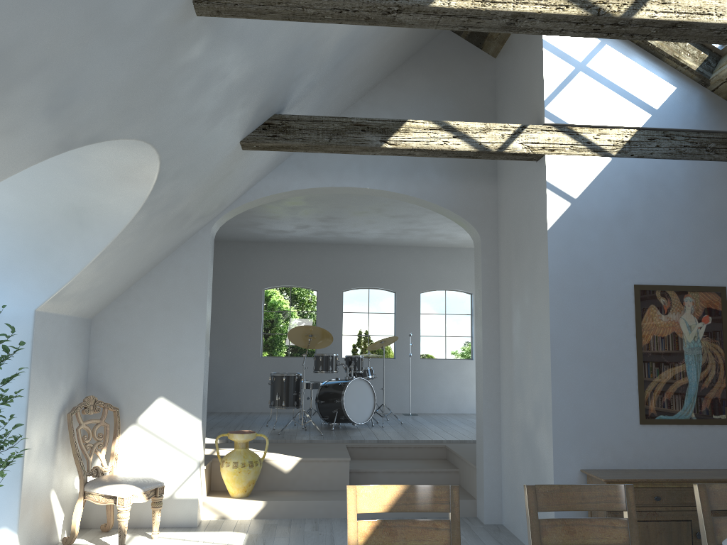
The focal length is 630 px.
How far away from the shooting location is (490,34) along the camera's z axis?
601cm

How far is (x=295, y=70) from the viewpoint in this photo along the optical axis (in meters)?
4.37

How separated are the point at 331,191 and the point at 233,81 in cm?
247

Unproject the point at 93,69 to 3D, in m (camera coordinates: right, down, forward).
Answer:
(-1.17, -0.87, 2.72)

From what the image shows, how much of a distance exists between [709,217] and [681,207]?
0.24 metres

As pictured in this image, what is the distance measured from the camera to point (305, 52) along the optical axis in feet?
13.9

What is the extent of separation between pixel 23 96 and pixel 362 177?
149 inches

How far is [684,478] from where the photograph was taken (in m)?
4.31

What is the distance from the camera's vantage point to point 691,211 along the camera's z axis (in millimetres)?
4931

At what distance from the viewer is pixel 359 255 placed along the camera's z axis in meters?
11.2

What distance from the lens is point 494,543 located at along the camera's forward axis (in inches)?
204

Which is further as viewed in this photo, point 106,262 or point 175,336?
point 175,336

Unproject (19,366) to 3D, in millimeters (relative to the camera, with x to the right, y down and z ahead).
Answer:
(-2440, 667, 4466)

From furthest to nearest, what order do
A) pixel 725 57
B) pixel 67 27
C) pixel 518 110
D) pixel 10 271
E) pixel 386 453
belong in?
pixel 386 453 → pixel 518 110 → pixel 725 57 → pixel 10 271 → pixel 67 27

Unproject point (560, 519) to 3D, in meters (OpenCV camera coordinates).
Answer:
(0.82, 1.02, 2.62)

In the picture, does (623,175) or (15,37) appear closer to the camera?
(15,37)

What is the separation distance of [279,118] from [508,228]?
2.34 m

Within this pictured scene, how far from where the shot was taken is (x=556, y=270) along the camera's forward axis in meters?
4.78

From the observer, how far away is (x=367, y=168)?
6.07 m

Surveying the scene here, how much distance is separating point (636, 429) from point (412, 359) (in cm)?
648

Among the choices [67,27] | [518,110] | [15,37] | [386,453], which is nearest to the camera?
[15,37]

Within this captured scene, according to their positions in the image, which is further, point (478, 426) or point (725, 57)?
point (478, 426)

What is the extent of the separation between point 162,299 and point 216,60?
291 centimetres
